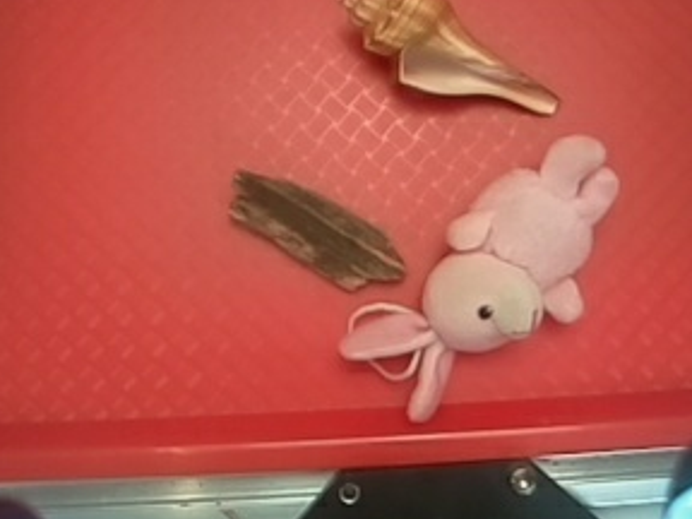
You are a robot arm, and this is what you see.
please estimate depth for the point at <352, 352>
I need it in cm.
27
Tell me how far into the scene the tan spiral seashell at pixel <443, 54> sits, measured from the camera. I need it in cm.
27
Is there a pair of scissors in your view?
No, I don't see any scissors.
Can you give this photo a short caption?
A plush bunny rests beside a seashell and a piece of wood on a red surface.
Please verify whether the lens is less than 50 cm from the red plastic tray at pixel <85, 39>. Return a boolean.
True
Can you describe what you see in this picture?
I see a pink plush bunny, a rough piece of brown wood or bark, and a tan spiral seashell lying on a red textured surface with a metal edge and a black bracket along the bottom.
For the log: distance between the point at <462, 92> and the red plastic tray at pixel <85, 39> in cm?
14
